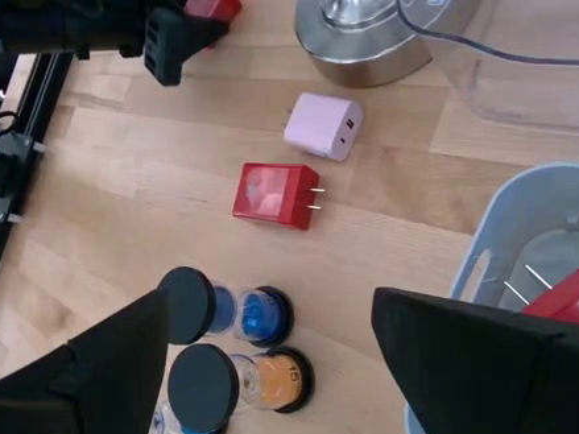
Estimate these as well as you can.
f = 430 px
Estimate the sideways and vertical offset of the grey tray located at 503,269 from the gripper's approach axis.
Right: 5.3 inches and down: 1.7 inches.

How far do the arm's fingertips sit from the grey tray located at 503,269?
7.2 inches.

